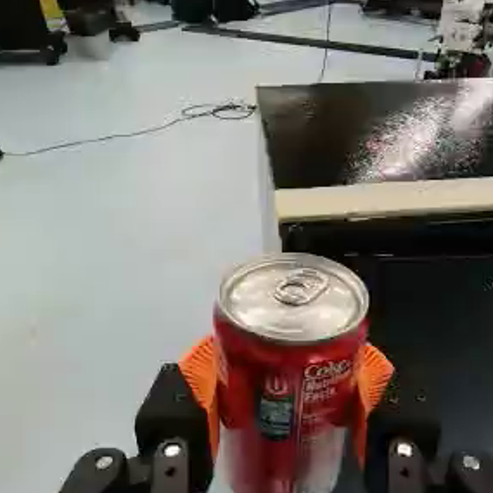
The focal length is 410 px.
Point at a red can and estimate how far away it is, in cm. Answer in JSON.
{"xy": [293, 310], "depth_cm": 16.3}
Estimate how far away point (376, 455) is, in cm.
13.3
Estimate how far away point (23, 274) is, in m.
1.508
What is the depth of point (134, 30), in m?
4.255
